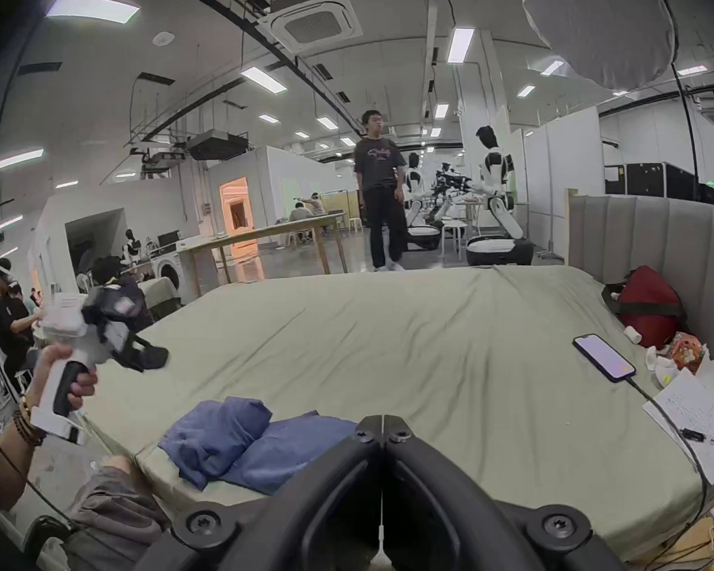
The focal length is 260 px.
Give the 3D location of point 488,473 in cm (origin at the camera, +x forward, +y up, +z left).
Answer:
(23.4, -23.1, -15.9)

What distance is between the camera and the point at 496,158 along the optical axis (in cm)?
203.4

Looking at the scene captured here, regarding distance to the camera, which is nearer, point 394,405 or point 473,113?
point 394,405

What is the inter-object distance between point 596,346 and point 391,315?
1.800 feet

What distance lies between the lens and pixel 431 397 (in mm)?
393

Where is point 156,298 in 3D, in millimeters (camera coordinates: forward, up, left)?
(1800, -65, 1719)

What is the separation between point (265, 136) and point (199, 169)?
2.560 metres

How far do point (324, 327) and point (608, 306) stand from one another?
2.849 ft

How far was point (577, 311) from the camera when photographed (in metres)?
0.558

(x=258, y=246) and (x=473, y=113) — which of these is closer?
(x=473, y=113)

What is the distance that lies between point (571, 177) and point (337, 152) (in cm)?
757.5

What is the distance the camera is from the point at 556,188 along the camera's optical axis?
2.425m

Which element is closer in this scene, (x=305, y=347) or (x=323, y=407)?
(x=323, y=407)

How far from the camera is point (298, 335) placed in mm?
696

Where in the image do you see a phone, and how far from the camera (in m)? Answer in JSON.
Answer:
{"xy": [601, 356], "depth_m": 0.356}

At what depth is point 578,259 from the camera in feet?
2.817

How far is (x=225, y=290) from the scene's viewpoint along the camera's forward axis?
56.60 inches

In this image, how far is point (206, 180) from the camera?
23.278 ft

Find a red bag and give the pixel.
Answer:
(648, 304)
